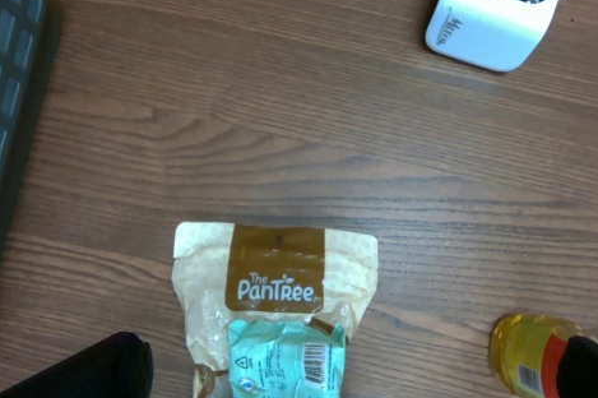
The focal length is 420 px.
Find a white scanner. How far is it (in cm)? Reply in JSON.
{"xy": [491, 18], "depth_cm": 32.3}
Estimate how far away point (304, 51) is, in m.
0.37
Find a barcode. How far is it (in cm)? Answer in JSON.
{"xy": [315, 350], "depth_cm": 27.0}
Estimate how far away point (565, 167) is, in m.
0.37
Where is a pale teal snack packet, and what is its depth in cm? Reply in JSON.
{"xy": [287, 357], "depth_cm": 27.0}
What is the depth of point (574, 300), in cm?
35.4
